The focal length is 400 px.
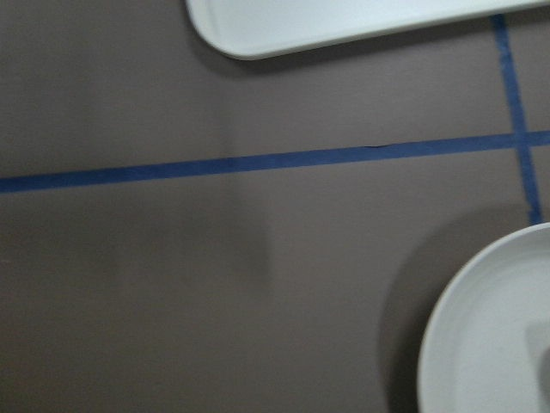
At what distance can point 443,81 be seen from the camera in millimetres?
263

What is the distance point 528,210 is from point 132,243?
252 mm

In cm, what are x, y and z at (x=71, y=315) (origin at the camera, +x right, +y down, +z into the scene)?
(-12.6, 6.6, 24.6)

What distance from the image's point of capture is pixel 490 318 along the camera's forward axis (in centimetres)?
24.5

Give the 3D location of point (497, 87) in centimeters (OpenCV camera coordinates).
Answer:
(14.6, -8.0, 26.3)

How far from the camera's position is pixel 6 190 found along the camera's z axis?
253 millimetres

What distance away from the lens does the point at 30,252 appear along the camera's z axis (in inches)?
9.81

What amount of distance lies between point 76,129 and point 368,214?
19.4 centimetres

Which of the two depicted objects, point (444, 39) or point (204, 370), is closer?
point (204, 370)

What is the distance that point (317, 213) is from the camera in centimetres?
25.4

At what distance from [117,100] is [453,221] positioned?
0.752 ft

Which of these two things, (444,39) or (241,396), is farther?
(444,39)

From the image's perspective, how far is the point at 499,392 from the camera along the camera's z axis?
24.1cm

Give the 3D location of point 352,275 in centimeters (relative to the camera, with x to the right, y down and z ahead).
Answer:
(4.9, 4.2, 25.1)

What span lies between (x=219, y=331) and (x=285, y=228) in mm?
76

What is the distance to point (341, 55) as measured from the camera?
10.36 inches

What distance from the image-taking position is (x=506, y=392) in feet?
0.790

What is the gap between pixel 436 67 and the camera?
26.4cm

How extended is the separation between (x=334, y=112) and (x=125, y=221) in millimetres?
151

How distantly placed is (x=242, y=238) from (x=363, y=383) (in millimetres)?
115
